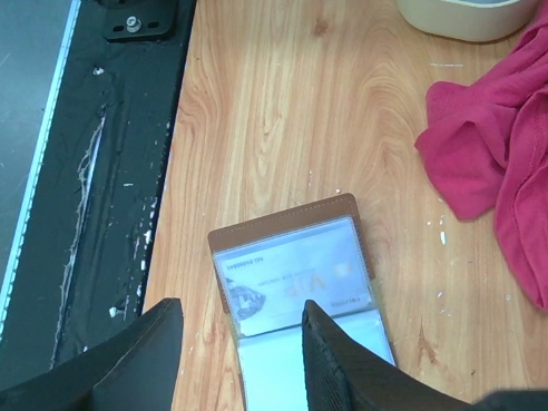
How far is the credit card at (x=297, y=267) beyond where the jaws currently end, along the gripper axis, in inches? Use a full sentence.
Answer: The forward offset of the credit card at (x=297, y=267) from the gripper's fingertips along the tool axis is 4.3 in.
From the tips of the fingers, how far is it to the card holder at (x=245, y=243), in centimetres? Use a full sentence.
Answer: The distance from the fingertips to the card holder at (x=245, y=243) is 16.7 cm.
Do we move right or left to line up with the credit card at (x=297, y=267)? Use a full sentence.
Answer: The side of the gripper that the credit card at (x=297, y=267) is on is the right.
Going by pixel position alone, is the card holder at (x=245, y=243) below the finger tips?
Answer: No.
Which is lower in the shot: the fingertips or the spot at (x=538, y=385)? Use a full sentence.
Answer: In the shot, the spot at (x=538, y=385) appears lower than the fingertips.
